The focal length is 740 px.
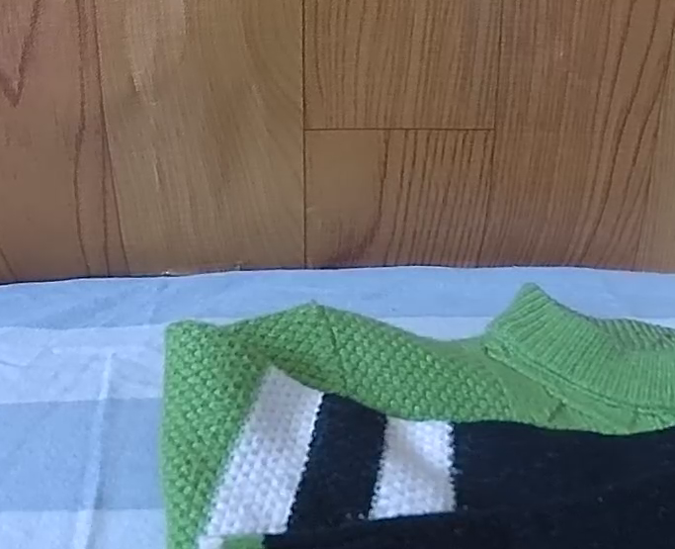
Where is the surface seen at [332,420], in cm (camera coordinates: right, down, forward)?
(-0.1, 4.1, 20.6)

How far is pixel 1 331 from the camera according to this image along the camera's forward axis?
0.298 meters

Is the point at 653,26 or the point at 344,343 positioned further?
the point at 653,26

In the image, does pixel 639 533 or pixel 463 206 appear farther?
pixel 463 206

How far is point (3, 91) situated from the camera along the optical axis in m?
0.298

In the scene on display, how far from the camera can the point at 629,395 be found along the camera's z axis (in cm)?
23.2

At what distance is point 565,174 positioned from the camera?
34.8 centimetres

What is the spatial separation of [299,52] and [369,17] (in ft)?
0.109

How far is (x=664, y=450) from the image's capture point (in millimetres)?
200

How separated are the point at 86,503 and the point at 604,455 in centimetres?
15.3

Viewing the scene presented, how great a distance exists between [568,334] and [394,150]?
0.406 feet

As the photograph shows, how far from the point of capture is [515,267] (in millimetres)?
361

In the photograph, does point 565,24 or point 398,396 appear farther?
point 565,24

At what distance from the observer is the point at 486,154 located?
34.0 cm

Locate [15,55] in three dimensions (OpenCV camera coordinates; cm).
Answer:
(-13.8, -10.0, 29.2)

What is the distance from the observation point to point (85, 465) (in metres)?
0.220

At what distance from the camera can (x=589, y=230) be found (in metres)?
0.363

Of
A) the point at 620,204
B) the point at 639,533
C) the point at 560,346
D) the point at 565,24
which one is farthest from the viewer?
the point at 620,204

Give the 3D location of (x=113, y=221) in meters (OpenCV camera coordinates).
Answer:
(-0.105, -0.027, 0.337)

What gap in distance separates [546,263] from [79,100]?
23.8 cm

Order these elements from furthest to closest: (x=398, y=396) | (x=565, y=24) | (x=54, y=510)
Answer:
(x=565, y=24) > (x=398, y=396) > (x=54, y=510)

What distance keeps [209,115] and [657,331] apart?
206mm

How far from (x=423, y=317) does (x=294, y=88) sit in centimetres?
11.4
